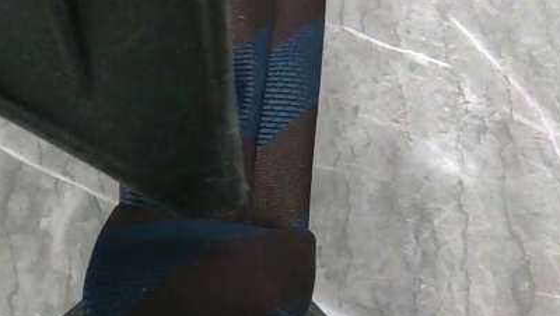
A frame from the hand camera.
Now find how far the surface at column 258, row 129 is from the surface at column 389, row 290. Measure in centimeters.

5.3 cm

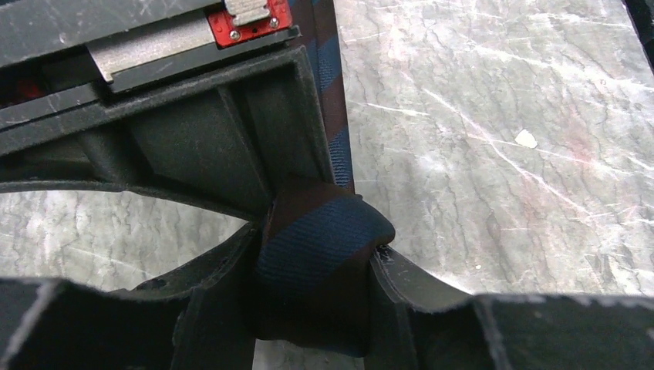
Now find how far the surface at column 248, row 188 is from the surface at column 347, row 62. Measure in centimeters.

10.5 cm

